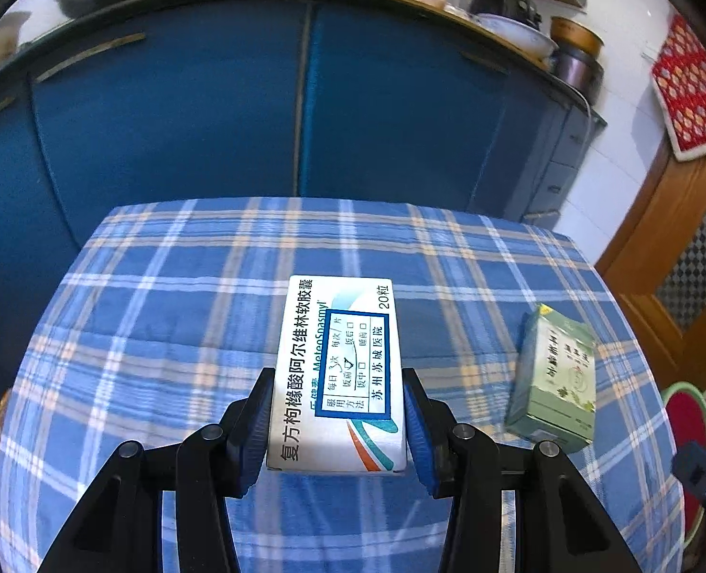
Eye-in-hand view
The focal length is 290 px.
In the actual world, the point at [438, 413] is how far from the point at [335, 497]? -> Roughly 6.7 cm.
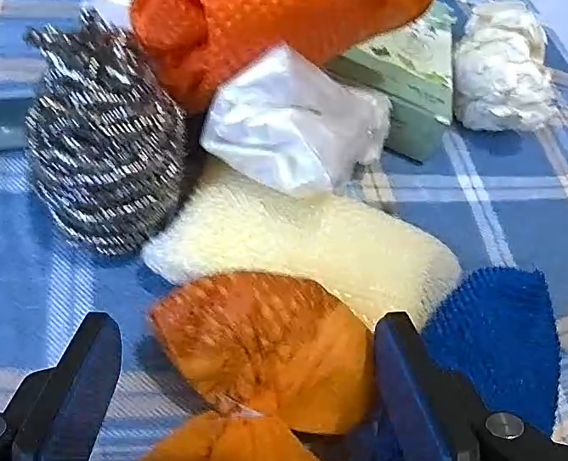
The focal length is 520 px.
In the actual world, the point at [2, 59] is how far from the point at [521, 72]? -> Roughly 20.1 cm.
